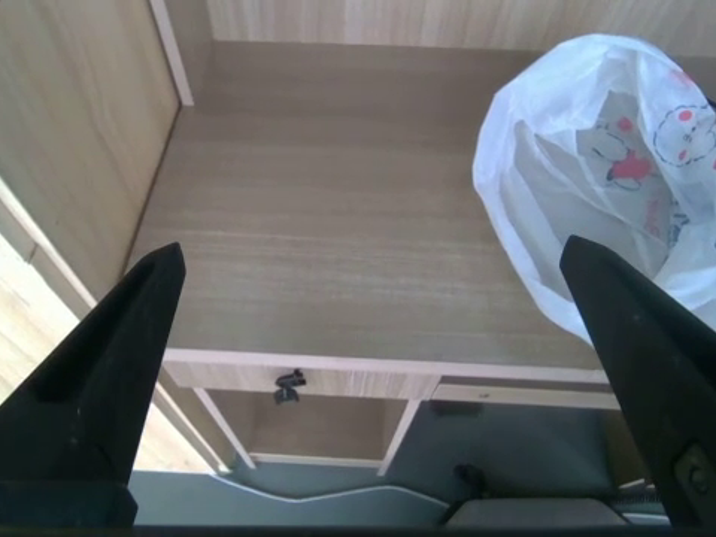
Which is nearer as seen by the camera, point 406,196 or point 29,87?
point 29,87

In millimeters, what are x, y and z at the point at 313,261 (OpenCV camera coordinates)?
(-44, -6, 486)

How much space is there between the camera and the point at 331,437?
97.1 centimetres

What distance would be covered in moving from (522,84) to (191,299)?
38.8 cm

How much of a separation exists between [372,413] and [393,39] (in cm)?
68.3

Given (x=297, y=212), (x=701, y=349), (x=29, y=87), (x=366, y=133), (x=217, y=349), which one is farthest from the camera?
(x=366, y=133)

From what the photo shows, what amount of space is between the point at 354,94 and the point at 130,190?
305 millimetres

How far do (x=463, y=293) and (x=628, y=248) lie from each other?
181mm

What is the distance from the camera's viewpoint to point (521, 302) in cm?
47.7

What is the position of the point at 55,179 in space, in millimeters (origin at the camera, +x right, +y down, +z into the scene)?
(-226, -66, 358)

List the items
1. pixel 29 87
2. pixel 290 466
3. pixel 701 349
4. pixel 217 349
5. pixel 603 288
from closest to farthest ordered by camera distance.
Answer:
pixel 701 349 < pixel 603 288 < pixel 29 87 < pixel 217 349 < pixel 290 466

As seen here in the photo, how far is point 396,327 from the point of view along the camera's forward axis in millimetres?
452

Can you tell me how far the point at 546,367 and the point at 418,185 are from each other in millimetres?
231

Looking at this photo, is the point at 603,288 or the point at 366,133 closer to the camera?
the point at 603,288

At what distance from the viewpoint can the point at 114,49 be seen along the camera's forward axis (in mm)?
436

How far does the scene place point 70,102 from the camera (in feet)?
1.222

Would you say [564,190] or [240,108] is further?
[240,108]

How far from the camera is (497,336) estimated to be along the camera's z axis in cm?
45.4

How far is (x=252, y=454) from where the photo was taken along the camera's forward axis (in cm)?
93.9

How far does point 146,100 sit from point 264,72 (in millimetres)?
190

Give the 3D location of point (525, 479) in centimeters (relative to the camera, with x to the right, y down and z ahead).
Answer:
(34.7, 44.1, 105.8)

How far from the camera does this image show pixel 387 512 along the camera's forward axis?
998 millimetres

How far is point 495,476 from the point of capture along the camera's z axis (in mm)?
1057
